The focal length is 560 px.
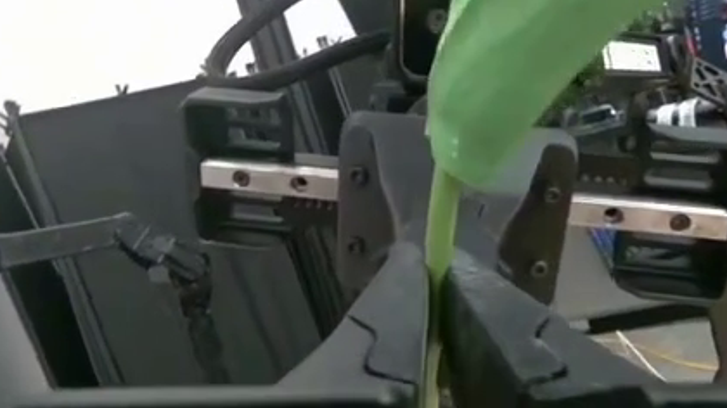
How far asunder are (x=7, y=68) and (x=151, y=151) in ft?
3.995

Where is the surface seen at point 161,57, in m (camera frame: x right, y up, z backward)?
(-0.958, 0.699, -2.660)

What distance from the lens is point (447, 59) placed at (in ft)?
0.273

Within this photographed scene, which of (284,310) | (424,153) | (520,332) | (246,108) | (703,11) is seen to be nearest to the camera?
(520,332)

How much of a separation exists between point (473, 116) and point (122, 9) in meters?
2.975

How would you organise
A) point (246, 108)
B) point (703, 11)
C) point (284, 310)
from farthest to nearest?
point (284, 310) > point (703, 11) > point (246, 108)

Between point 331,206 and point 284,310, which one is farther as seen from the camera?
point 284,310

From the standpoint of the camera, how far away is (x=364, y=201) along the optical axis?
0.569 feet

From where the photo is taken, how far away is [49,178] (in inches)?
79.60

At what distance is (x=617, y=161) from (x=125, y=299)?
7.363 ft

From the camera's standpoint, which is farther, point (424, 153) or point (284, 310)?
point (284, 310)

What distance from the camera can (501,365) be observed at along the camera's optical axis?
66 mm

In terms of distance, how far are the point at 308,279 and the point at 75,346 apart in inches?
40.23

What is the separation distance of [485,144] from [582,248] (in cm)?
126.8

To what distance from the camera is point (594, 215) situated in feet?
0.581

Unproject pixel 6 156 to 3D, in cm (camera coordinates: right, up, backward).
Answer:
(-142.7, 19.3, -227.1)

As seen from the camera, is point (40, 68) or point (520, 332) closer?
point (520, 332)

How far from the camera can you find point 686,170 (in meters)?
0.176

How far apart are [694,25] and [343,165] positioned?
135.2cm

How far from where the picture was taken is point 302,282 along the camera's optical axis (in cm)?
264.6

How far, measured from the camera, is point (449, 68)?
0.083 metres

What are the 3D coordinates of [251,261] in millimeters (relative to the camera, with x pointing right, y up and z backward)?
(-479, -248, -2462)

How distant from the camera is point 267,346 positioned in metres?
2.468
